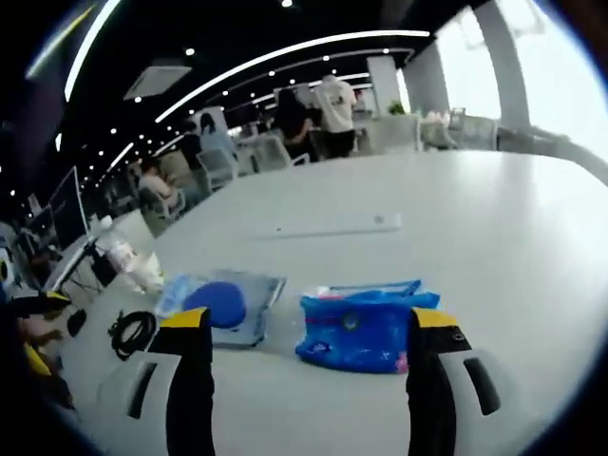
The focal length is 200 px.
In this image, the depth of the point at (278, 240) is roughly 374 millimetres.
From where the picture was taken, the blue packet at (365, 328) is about 156 millimetres away.
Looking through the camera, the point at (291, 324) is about 207 millimetres away.
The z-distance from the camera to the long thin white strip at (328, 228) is 371 millimetres.
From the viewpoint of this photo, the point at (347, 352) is 150 millimetres away.
